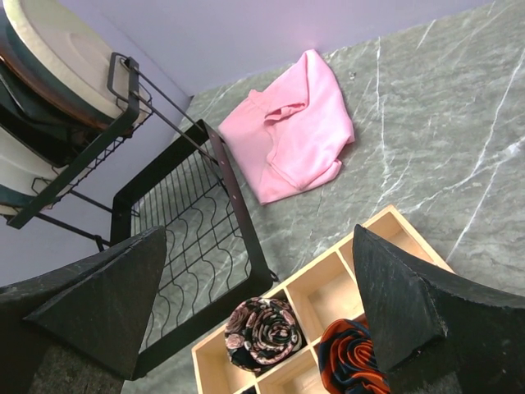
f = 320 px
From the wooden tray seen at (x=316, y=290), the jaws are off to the left as seen in the photo.
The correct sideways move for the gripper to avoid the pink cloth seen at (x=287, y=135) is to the left.
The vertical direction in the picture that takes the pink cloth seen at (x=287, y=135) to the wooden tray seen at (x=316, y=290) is down.
